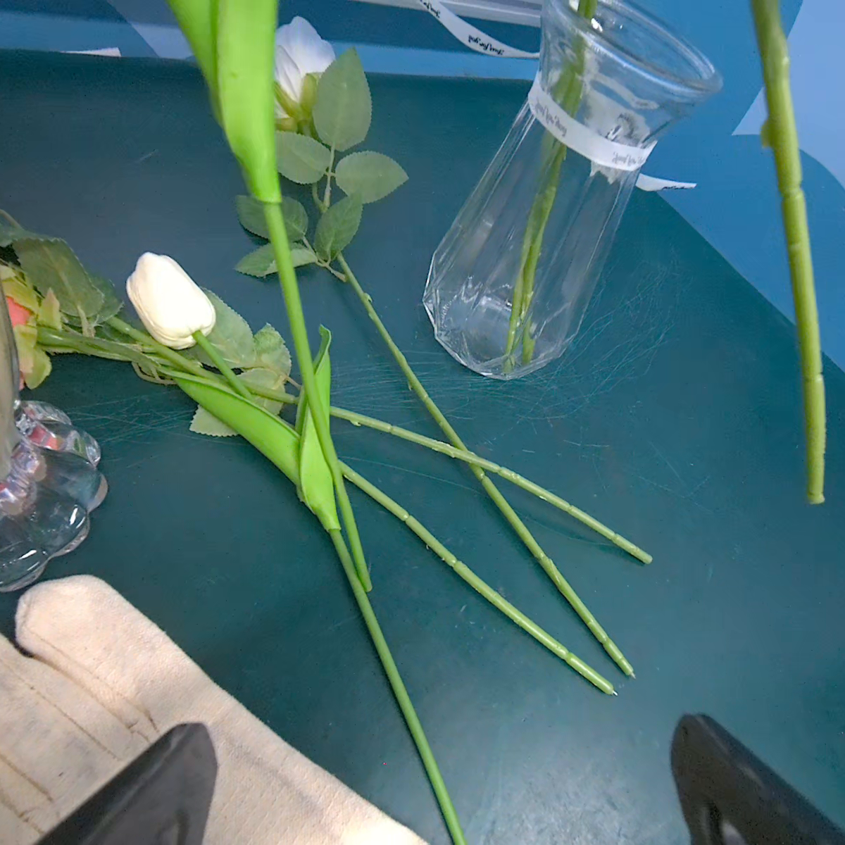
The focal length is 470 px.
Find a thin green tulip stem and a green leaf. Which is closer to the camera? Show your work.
Thin green tulip stem: pixel (339, 543), depth ≈ 22.9 cm
Green leaf: pixel (372, 174), depth ≈ 35.4 cm
Depths: 22.9 < 35.4
Closer: thin green tulip stem
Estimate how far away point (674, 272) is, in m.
0.48
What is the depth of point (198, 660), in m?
0.19
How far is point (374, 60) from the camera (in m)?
0.50
